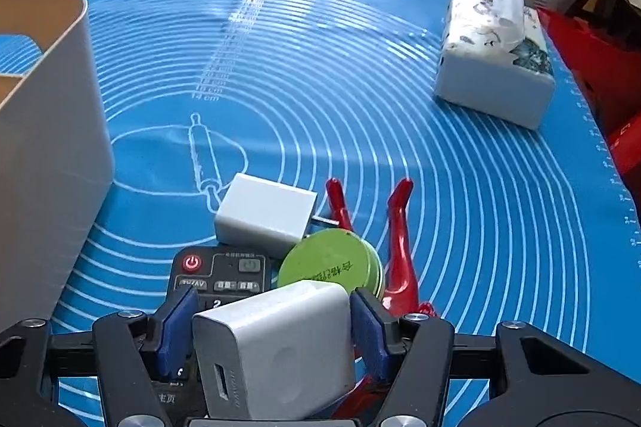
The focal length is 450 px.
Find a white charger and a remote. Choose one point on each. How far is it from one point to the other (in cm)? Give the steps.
White charger: pixel (278, 349), depth ≈ 11.3 cm
Remote: pixel (218, 275), depth ≈ 21.0 cm
Difference in the image plane ≈ 2.8 cm
Depth difference = 21.0 − 11.3 = 9.7 cm
Total distance = √(difference in the image plane² + depth difference²) = √(2.8² + 9.7²) = 10.1 cm
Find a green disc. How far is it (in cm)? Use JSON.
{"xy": [329, 263], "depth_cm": 19.7}
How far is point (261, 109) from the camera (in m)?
0.31
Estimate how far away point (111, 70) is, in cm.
34.5
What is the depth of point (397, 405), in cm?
6.3
